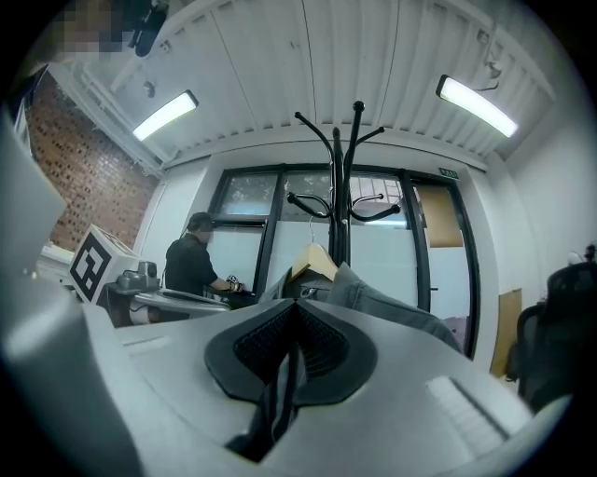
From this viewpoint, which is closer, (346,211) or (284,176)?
(346,211)

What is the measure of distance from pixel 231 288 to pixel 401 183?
233.7cm

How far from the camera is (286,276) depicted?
0.990ft

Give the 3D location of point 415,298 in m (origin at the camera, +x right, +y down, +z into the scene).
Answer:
(1.163, 0.640, 1.093)

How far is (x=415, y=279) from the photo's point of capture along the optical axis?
3.767 ft

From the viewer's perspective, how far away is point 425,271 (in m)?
1.099

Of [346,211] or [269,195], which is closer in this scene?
[346,211]

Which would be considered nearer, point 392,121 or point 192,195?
point 392,121

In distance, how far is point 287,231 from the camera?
152.1 cm

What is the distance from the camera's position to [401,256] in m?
1.250

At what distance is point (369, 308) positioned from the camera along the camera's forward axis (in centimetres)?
14.3

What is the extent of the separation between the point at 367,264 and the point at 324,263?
4.071 feet

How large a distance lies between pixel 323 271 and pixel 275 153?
5.950 feet

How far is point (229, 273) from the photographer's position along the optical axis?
1.425m

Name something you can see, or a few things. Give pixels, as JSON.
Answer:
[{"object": "hanger", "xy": [316, 262]}]

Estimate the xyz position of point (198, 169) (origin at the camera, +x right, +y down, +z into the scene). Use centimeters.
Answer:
(-148.2, -96.7, 169.2)

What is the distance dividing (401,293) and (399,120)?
6.174 ft

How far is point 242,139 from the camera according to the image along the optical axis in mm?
1554
